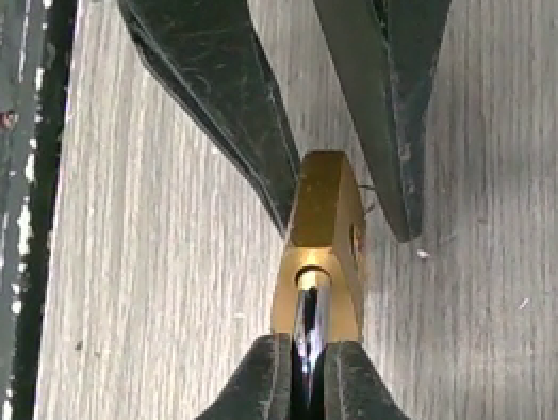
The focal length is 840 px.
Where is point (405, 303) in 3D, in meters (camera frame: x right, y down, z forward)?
(0.038, 0.028, 0.250)

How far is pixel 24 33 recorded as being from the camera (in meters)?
0.32

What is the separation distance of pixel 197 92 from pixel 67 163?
0.14 meters

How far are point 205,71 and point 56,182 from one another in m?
0.15

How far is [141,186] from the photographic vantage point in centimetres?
28.6

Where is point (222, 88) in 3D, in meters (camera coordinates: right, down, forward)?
(-0.011, -0.024, 0.172)

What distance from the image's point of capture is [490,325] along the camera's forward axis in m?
0.24

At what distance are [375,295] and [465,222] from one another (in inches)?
1.37

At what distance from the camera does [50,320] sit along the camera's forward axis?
284 mm

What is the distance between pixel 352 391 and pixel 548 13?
0.18m

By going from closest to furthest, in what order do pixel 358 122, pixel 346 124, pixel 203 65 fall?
1. pixel 203 65
2. pixel 358 122
3. pixel 346 124

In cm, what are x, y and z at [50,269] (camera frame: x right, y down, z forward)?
(-7.8, 2.1, 28.9)

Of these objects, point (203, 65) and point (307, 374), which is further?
point (203, 65)

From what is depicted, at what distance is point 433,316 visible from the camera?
0.25 metres

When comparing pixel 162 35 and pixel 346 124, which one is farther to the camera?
pixel 346 124

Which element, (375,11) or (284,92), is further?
(284,92)

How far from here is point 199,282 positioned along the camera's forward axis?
272mm

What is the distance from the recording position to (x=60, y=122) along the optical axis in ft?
1.00

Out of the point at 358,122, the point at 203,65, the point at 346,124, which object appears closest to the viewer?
the point at 203,65

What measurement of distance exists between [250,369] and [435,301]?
13.5 centimetres

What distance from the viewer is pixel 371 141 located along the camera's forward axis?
0.22m

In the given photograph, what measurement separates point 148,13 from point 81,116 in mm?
157

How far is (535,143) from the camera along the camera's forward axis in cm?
24.9
